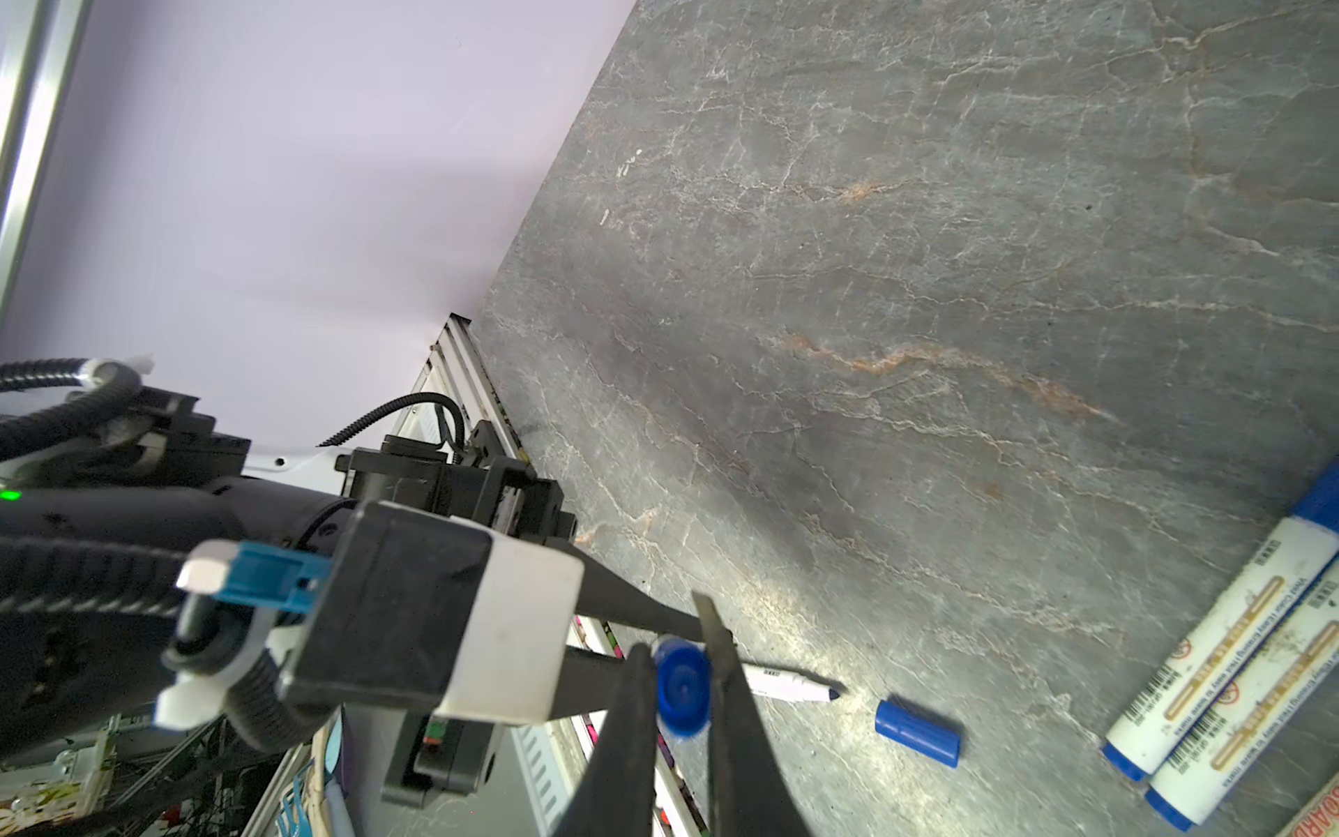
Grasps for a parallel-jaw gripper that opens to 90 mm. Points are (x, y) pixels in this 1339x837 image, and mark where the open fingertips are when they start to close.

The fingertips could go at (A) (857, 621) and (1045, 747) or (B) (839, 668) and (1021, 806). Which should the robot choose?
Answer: B

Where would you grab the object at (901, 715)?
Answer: [[914, 772], [925, 688]]

